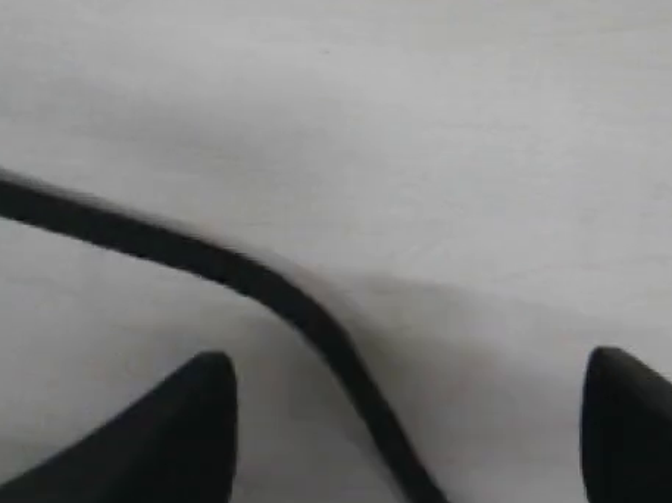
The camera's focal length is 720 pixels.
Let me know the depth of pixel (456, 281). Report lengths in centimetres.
16.4 cm.
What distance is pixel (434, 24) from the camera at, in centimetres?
Approximately 15.6 cm.
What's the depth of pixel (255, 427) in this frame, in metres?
Maybe 0.162 m.
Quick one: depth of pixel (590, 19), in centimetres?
Roughly 16.0 cm from the viewpoint.
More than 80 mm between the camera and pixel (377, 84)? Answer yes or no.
yes
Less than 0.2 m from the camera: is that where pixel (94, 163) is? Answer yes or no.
yes
